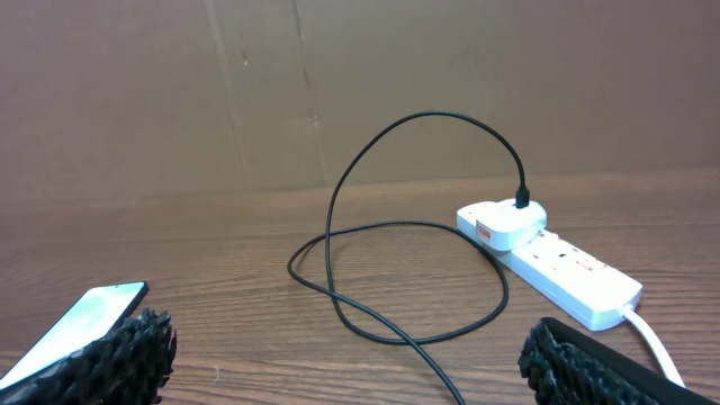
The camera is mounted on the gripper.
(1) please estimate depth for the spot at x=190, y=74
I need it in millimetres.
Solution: 615 millimetres
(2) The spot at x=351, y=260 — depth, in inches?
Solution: 17.4 inches
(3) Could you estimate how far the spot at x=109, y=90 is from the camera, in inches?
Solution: 25.5 inches
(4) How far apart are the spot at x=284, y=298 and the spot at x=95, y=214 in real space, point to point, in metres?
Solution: 0.510 metres
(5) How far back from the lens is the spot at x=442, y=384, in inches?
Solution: 11.0 inches
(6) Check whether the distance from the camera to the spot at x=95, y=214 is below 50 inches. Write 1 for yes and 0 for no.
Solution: 1
